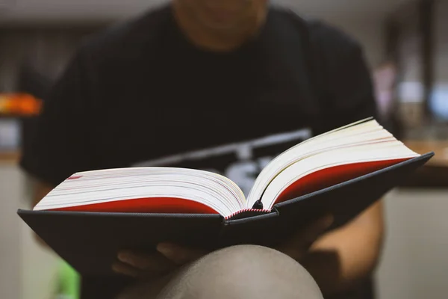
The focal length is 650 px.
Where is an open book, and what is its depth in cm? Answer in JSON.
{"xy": [218, 199], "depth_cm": 50.6}
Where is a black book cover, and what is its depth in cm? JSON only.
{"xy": [206, 230], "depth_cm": 49.9}
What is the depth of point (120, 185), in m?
0.511
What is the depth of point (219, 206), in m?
0.503
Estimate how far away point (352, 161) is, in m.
0.536
